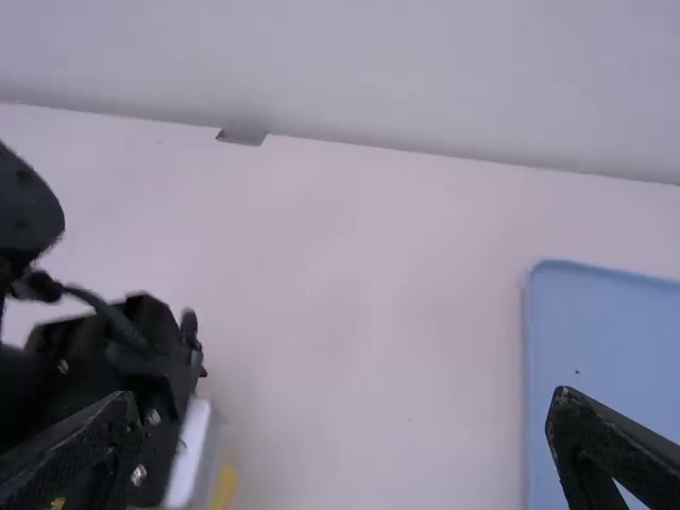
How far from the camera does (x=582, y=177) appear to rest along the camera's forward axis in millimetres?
514

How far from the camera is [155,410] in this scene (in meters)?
0.165

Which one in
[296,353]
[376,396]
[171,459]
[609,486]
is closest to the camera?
[609,486]

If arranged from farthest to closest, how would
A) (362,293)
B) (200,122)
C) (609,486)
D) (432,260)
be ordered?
(200,122), (432,260), (362,293), (609,486)

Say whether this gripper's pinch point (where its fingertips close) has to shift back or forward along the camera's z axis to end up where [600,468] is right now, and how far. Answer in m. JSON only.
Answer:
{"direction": "back", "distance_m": 0.018}

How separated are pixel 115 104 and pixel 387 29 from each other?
0.421 metres

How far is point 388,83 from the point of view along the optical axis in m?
0.516

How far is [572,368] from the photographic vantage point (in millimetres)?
340

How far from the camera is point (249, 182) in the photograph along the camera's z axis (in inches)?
19.72

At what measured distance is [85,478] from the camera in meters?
0.080

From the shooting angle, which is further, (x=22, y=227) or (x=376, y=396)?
(x=376, y=396)

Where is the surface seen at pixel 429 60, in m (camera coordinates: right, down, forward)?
(0.104, -0.234, 0.485)

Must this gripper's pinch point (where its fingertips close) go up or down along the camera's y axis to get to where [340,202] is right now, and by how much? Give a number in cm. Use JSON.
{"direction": "up", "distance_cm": 10.1}

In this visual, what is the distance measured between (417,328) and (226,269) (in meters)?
0.191

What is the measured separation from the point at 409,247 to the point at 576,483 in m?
0.355

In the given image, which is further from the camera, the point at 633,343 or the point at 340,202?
the point at 340,202

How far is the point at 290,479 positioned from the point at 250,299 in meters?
0.161

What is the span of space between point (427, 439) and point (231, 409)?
14.9cm

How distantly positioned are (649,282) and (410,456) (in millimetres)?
290

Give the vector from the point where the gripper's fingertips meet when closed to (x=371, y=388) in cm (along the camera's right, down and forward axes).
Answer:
(2.3, 6.7, 23.6)

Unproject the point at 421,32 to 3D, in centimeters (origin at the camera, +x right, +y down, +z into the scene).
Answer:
(9.0, -25.6, 46.6)

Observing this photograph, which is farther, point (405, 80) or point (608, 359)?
point (405, 80)

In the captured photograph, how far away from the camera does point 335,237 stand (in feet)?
1.446

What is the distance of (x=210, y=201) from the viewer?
47.6 cm

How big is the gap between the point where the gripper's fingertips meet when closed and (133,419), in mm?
48

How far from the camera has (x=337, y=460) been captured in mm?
295

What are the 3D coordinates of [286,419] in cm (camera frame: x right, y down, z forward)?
(-4.2, 12.0, 31.4)
